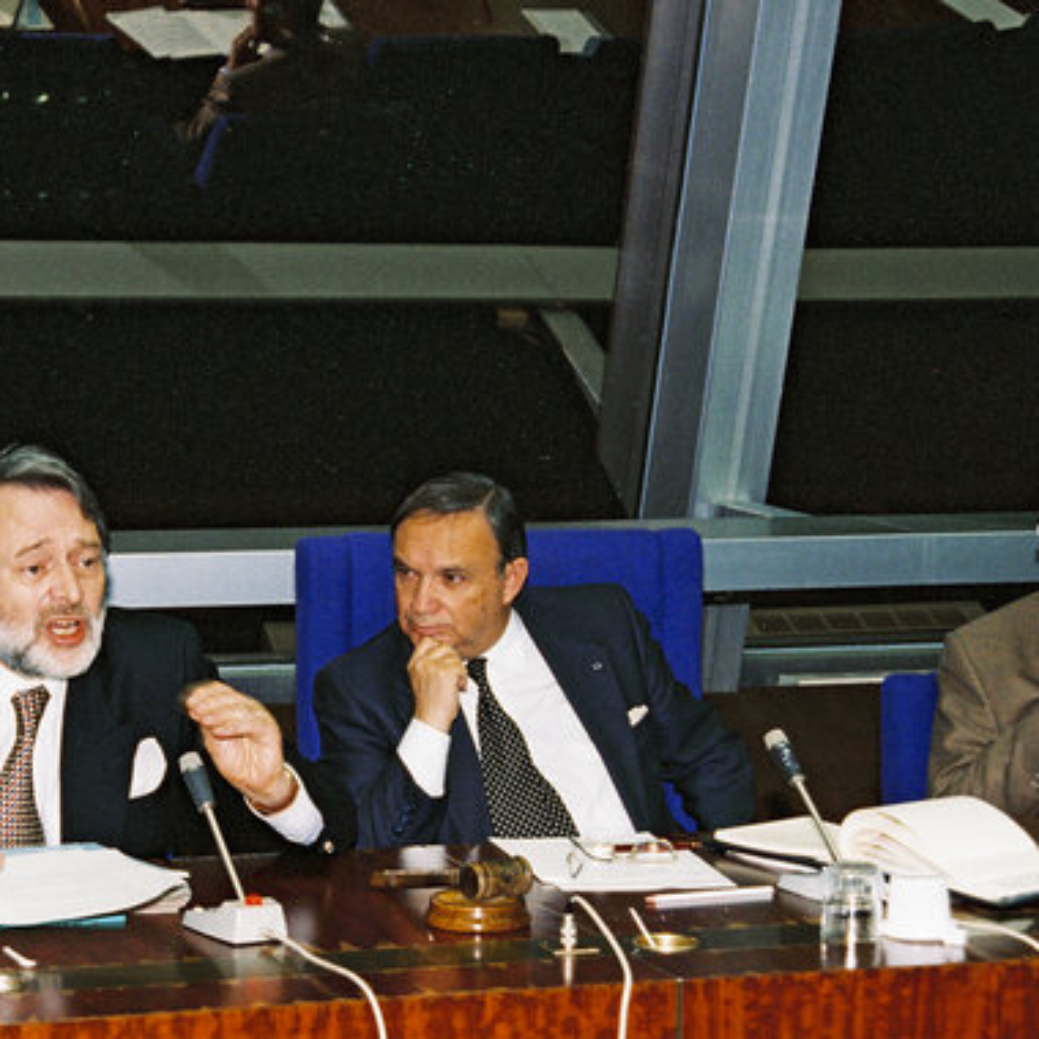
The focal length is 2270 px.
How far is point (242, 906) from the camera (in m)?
2.241
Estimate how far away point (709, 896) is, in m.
2.422
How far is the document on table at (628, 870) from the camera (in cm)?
252.4
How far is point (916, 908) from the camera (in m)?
2.240
